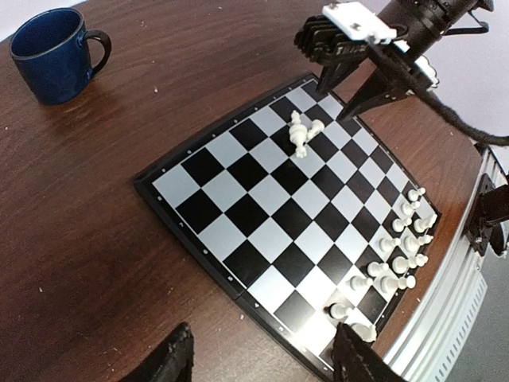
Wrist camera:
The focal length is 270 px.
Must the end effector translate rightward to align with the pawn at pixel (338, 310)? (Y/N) Y
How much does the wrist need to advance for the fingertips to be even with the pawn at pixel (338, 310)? 105 millimetres ahead.
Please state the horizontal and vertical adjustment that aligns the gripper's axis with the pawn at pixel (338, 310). You'd move 70 millimetres to the right and 105 millimetres down.
